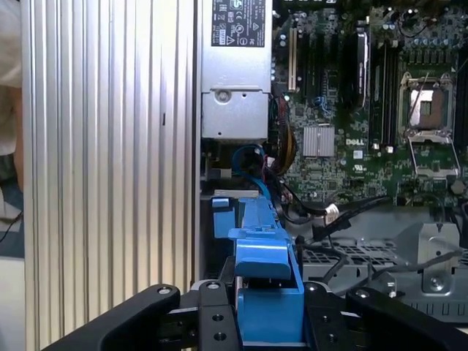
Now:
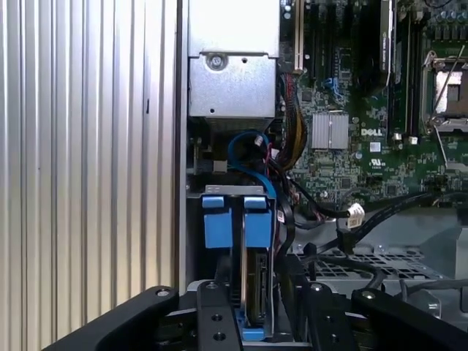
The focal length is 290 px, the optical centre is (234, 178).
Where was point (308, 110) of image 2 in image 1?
[300, 123]
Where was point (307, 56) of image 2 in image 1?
[299, 78]
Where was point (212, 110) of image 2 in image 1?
[219, 133]
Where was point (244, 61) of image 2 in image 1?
[244, 95]
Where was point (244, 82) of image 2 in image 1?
[244, 112]
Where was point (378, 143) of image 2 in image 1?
[360, 151]
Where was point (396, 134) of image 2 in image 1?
[375, 144]
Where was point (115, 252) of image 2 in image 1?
[136, 243]
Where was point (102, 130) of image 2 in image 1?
[126, 140]
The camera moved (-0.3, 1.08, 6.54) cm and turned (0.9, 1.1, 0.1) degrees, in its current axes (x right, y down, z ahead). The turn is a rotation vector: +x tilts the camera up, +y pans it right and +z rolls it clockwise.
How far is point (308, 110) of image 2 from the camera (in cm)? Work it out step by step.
Match in image 1: (300, 123)
Lens distortion: small
Corrected for the turn = (300, 123) rotated by (-0.9, -1.1, -0.1) degrees = (294, 128)
Shift in y = 128 - 110 = 18 px
Pixels from centre = 128 - 178 = -50 px
Depth = (focal length * move down - pixels from centre * move ahead) / shift = (290 * 1.08 - (-50) * 6.54) / 18 = (313.2 - (-327)) / 18 = 640.2 / 18 = 35.6 cm
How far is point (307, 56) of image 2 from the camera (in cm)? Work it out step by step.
Match in image 1: (299, 78)
Lens distortion: small
Corrected for the turn = (299, 78) rotated by (-0.9, -1.1, -0.1) degrees = (293, 83)
Shift in y = 83 - 56 = 27 px
Pixels from centre = 83 - 178 = -95 px
Depth = (focal length * move down - pixels from centre * move ahead) / shift = (290 * 1.08 - (-95) * 6.54) / 27 = (313.2 - (-621.3)) / 27 = 934.5 / 27 = 34.6 cm
